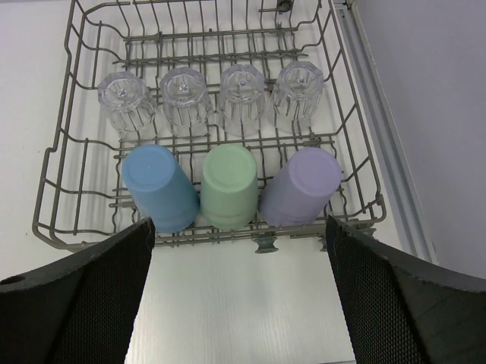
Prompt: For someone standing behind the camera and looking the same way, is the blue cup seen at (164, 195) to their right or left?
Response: left

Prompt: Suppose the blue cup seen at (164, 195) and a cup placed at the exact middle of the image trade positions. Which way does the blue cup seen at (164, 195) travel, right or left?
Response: right

